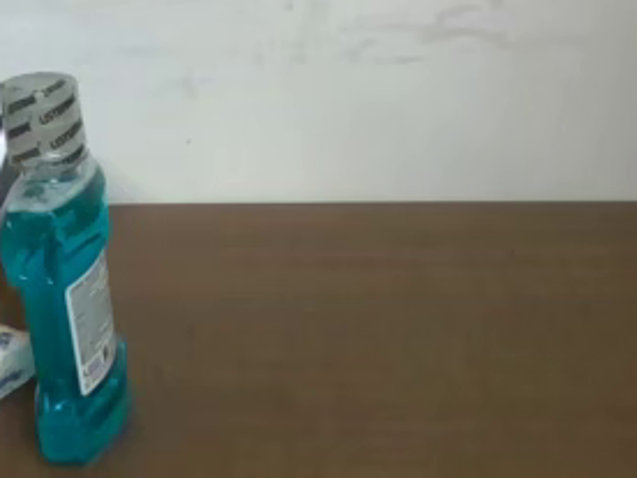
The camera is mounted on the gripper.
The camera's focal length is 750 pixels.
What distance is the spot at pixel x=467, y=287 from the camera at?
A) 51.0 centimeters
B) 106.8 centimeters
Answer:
A
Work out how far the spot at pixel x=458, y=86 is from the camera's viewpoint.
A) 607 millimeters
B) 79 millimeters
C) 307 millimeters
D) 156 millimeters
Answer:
A
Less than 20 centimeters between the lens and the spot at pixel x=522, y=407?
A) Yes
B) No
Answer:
B
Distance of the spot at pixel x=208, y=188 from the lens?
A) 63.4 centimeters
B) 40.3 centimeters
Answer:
A
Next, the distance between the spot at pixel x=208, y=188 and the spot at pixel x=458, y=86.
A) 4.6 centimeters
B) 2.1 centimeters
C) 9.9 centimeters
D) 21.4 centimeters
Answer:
D
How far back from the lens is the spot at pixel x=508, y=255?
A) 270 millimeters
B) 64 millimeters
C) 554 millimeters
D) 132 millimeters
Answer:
C
